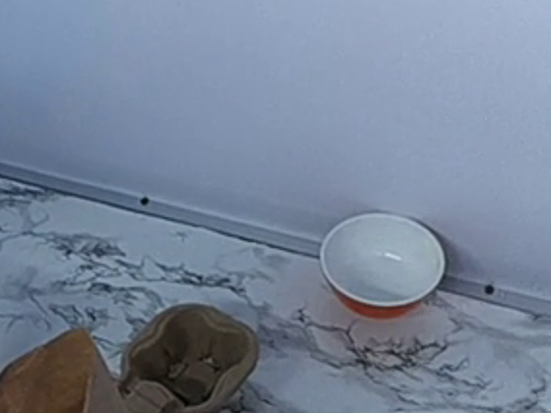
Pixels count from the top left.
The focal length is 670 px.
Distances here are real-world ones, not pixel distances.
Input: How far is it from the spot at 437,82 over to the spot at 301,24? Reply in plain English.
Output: A string stretched from the spot at 437,82 to the spot at 301,24 would measure 128 mm.
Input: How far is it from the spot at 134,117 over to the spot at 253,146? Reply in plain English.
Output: A string stretched from the spot at 134,117 to the spot at 253,146 would measure 142 mm.
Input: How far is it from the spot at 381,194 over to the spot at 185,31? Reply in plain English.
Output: A string stretched from the spot at 381,194 to the spot at 185,31 would measure 248 mm.
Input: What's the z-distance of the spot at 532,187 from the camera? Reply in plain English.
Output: The spot at 532,187 sits 589 mm from the camera.
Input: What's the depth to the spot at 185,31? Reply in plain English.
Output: The spot at 185,31 lies at roughly 623 mm from the camera.
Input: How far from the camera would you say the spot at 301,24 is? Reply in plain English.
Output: The spot at 301,24 is at a depth of 574 mm.
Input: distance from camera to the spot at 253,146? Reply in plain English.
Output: The camera depth at the spot at 253,146 is 687 mm.
